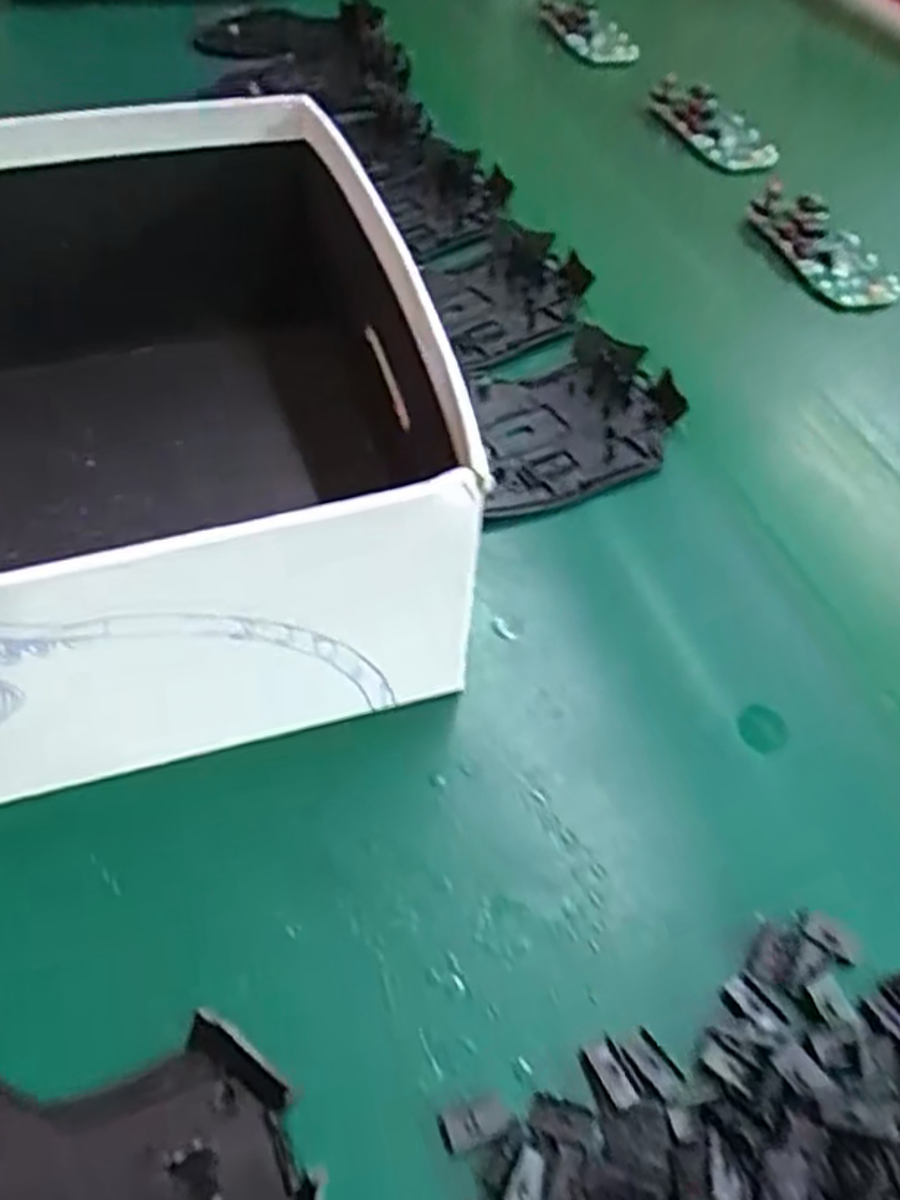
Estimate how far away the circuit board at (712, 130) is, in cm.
50.6
